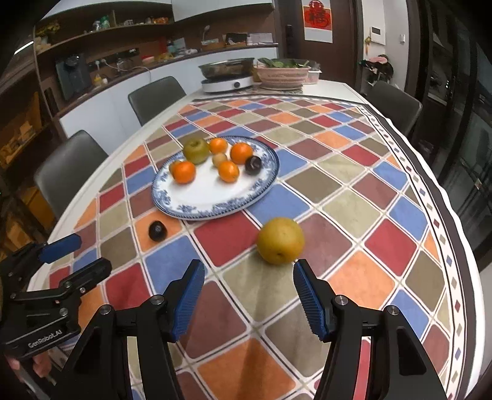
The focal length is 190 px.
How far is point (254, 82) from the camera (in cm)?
81.5
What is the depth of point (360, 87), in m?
1.545
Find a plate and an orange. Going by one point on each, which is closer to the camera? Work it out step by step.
Plate: at (215, 206), depth ≈ 24.8 cm
Orange: at (184, 172), depth ≈ 27.6 cm
Comparison: 24.8 < 27.6
Closer to the camera: plate
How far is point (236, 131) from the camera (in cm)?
41.1
